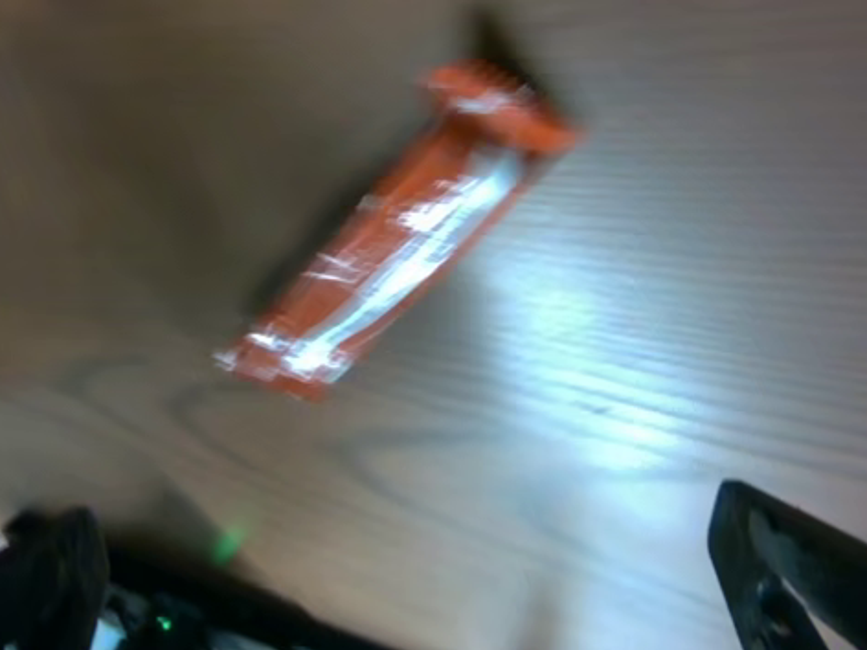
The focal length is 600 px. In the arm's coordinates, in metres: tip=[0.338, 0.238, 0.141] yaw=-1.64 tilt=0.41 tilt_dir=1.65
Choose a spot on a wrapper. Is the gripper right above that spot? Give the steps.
Wrapper: pixel (474, 162)
Where the gripper would land: (561, 244)
Offset right in the picture ≈ -0.030 m
Offset up in the picture ≈ 0.030 m
Picture right, in the arm's axes = (cos(yaw), sin(yaw)) = (cos(-1.64), sin(-1.64)) = (-0.069, -0.998)
Picture up, in the arm's axes = (-sin(yaw), cos(yaw)) = (0.998, -0.069)
Move = offset right × picture right + offset up × picture up = -0.030 × (-0.069, -0.998) + 0.030 × (0.998, -0.069) = (0.032, 0.028) m
Target = tip + move = (0.338, 0.238) + (0.032, 0.028) = (0.370, 0.266) m
Length of the move = √(0.032² + 0.028²) = 0.043 m
Lined up (within 0.02 m)? 0.043 ≥ 0.02, so no
